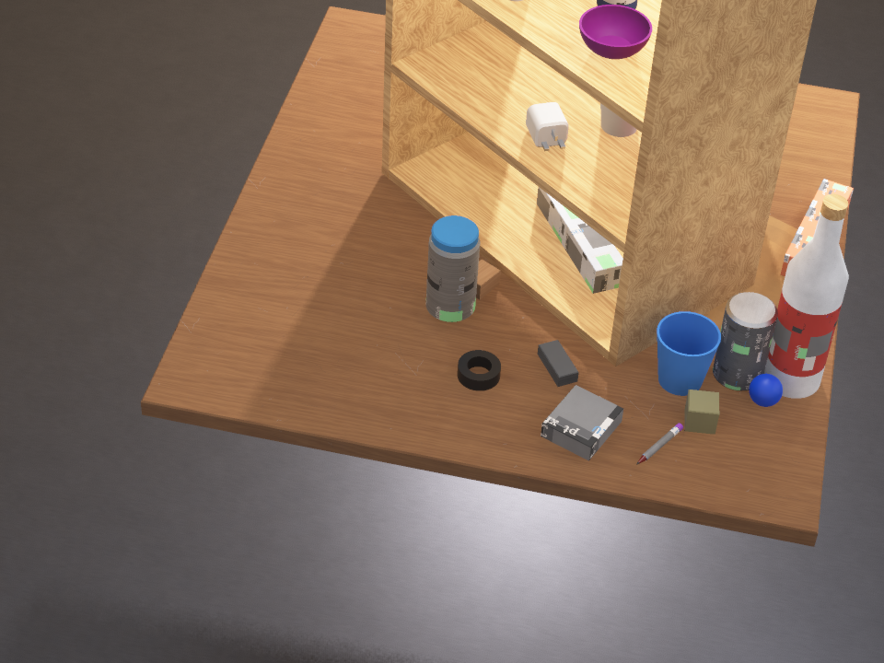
<question>How far into the scene is the charger located at <547, 125>, counting from the camera? [feet]</question>
<answer>That's 7.7 feet.</answer>
<question>Ranking the box located at <582, 423> and point <324, 84> by distance from the camera, which comes out farther?</question>
<answer>That would be point <324, 84>.</answer>
<question>Quick one: point <203, 63> or the can located at <744, 340>, which is farther out from the camera?</question>
<answer>That's point <203, 63>.</answer>
<question>For this photo, is the bottle located at <810, 306> or point <240, 448> closer to the camera?</question>
<answer>It's the bottle located at <810, 306>.</answer>
<question>Check whether the distance from the camera to point <676, 286> exceeds 20 feet.</question>
<answer>no</answer>
<question>So how far away from us is point <522, 654> in this picture? [feet]</question>
<answer>Maybe 9.4 feet.</answer>
<question>how far away is point <676, 286> from the bottle located at <810, 306>
[feet]</question>
<answer>Looks like 0.6 feet.</answer>
